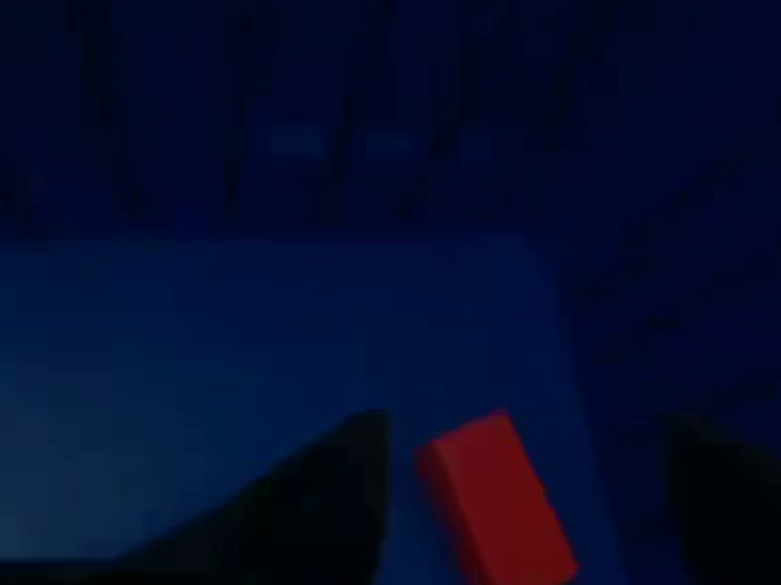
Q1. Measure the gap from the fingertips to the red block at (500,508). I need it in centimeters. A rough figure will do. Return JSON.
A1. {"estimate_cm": 10}

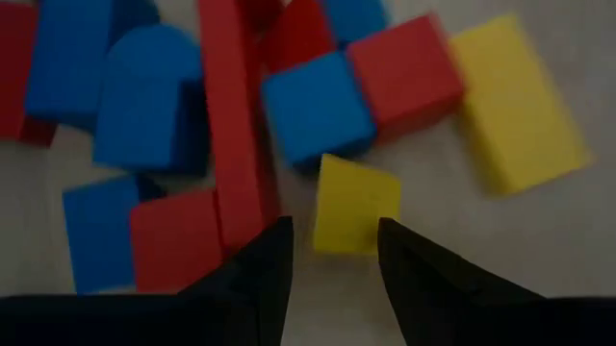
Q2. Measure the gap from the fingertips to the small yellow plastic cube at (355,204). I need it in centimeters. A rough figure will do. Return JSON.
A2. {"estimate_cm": 1}

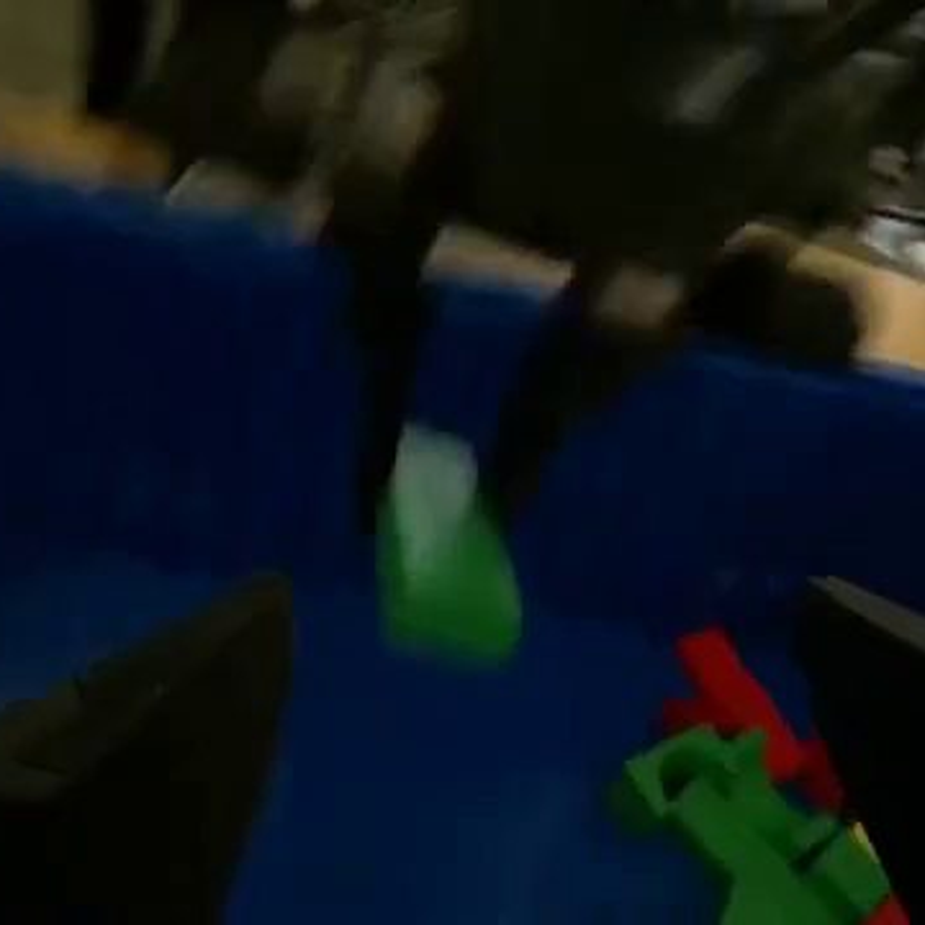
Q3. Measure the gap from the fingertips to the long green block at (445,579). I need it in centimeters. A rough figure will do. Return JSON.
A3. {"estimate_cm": 9}

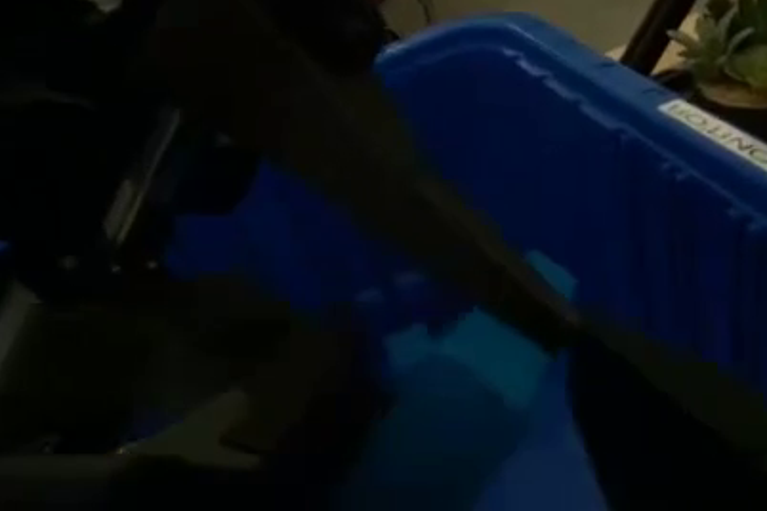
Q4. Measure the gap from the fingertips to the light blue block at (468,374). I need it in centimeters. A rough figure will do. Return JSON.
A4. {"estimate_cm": 1}

